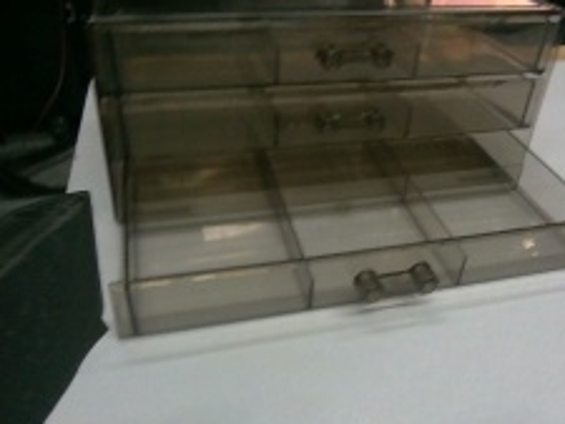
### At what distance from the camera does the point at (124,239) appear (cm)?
Its depth is about 26.4 centimeters.

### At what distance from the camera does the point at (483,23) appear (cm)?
Its depth is about 26.5 centimeters.

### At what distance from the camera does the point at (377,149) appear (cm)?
Its depth is about 34.6 centimeters.

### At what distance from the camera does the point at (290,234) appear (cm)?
Its depth is about 27.2 centimeters.

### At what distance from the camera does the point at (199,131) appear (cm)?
Its depth is about 26.4 centimeters.

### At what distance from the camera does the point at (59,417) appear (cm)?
Its depth is about 20.0 centimeters.

